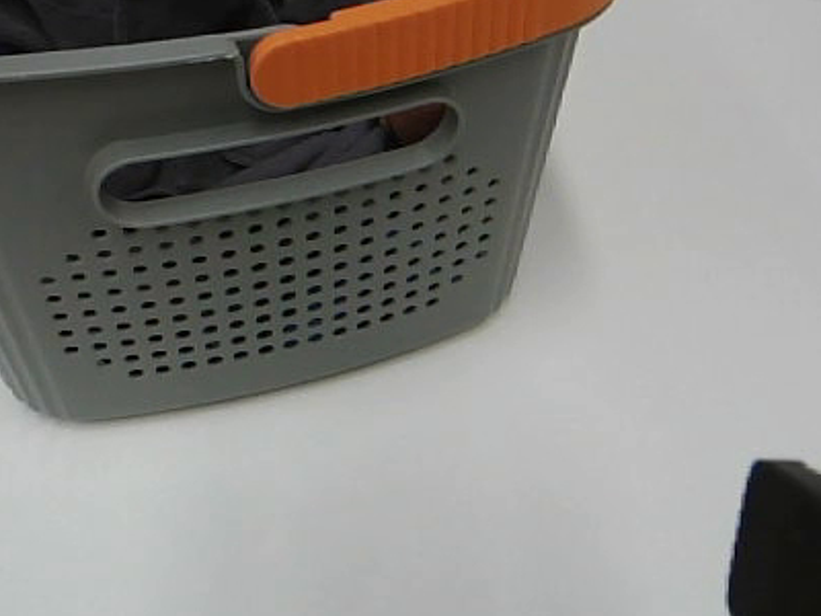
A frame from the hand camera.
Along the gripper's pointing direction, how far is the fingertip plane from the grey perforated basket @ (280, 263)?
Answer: 23.9cm
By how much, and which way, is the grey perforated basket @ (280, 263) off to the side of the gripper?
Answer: Left by 1.7cm
